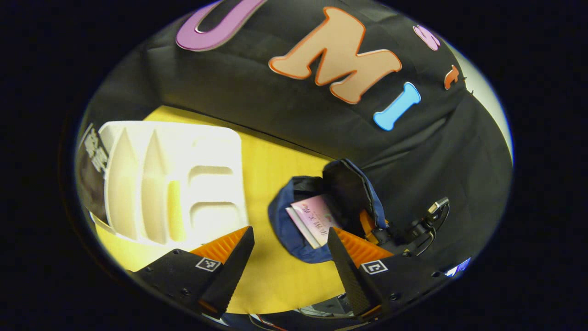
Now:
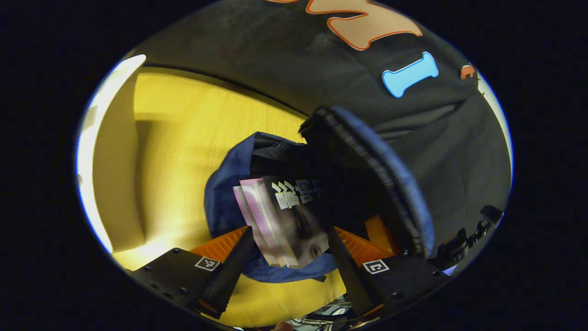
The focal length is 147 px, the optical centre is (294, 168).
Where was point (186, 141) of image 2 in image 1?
[251, 182]
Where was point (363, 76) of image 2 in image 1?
[360, 122]
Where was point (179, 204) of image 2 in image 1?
[255, 222]
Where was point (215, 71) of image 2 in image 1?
[257, 129]
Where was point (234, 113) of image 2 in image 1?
[276, 161]
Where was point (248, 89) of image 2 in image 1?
[280, 141]
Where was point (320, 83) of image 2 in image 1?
[331, 134]
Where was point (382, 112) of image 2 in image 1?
[379, 145]
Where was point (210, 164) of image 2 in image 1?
[270, 198]
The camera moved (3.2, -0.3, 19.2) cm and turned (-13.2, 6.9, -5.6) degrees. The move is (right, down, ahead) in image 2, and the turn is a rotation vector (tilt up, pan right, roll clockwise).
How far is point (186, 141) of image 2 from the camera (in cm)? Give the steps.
Same point in image 1: (251, 182)
Lens distortion: too large to triangulate
Estimated depth ≈ 23.6 cm
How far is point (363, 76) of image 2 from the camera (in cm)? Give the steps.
Same point in image 1: (360, 122)
Lens distortion: too large to triangulate
Estimated depth ≈ 31.3 cm
